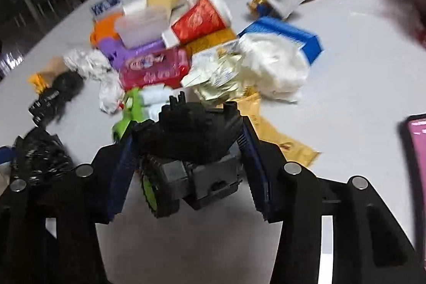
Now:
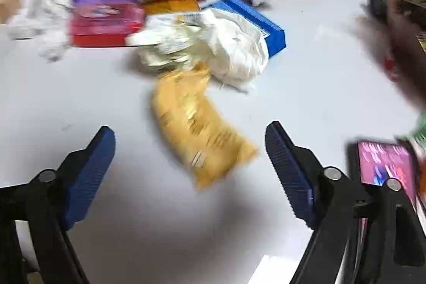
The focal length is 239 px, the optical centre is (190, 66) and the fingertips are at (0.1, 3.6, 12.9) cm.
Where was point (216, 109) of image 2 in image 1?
[273, 125]
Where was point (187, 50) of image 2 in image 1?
[235, 78]
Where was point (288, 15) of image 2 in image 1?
[317, 17]
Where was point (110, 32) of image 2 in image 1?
[163, 78]
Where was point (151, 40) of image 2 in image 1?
[202, 78]
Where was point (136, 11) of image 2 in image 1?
[178, 53]
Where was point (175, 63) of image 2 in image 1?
[228, 93]
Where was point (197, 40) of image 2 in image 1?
[242, 67]
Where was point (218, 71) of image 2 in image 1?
[266, 90]
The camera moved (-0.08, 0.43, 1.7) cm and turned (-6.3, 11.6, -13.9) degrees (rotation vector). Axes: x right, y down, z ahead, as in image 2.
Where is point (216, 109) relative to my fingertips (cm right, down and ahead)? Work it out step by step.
In image 1: (273, 125)
Lens distortion: small
Corrected for the turn = (273, 125) rotated by (6.3, -11.6, 13.9) degrees = (209, 107)
Disparity in x = 209 - 216 = -7 px, too small to triangulate
Depth by eye ~ 15.7 cm
Right of the camera = (x - centre x) * depth / focal length = (216 - 190) * 15.7 / 239 = 1.7 cm
Down from the camera = (y - centre y) * depth / focal length = (109 - 66) * 15.7 / 239 = 2.8 cm
Offset = (right, down, depth) - fingertips = (1.7, 2.8, 15.7) - (0.1, 3.6, 12.9) = (1.6, -0.8, 2.8) cm
Between the fingers? no
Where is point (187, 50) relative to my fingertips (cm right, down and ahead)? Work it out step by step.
In image 1: (235, 78)
Lens distortion: small
Corrected for the turn = (235, 78) rotated by (6.3, -11.6, 13.9) degrees = (186, 56)
Disparity in y = 56 - 50 = 6 px, too small to triangulate
Depth by eye ~ 17.0 cm
Right of the camera = (x - centre x) * depth / focal length = (187 - 190) * 17.0 / 239 = -0.2 cm
Down from the camera = (y - centre y) * depth / focal length = (50 - 66) * 17.0 / 239 = -1.1 cm
Offset = (right, down, depth) - fingertips = (-0.2, -1.1, 17.0) - (0.1, 3.6, 12.9) = (-0.3, -4.7, 4.1) cm
Between the fingers? no
